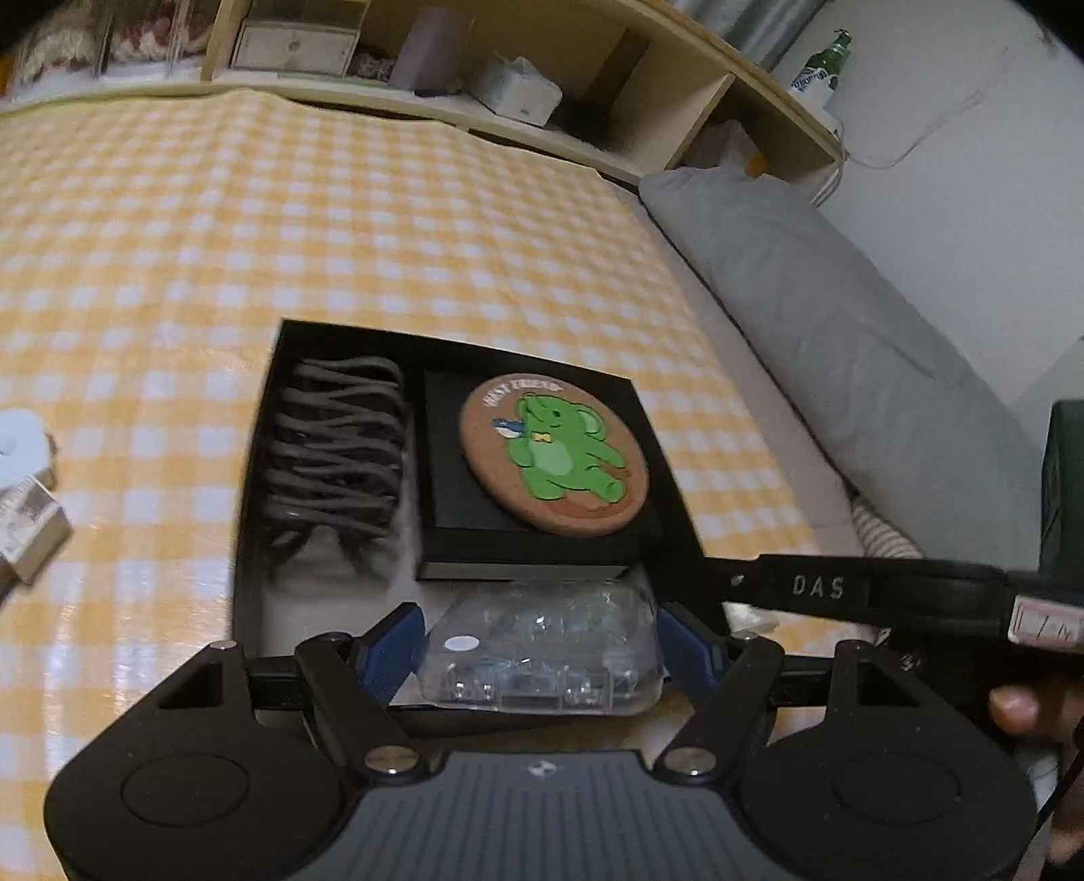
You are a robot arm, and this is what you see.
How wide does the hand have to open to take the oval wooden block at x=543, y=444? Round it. 4 in
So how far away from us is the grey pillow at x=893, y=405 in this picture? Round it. 18 in
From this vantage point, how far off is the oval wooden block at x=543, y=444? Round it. 9 in
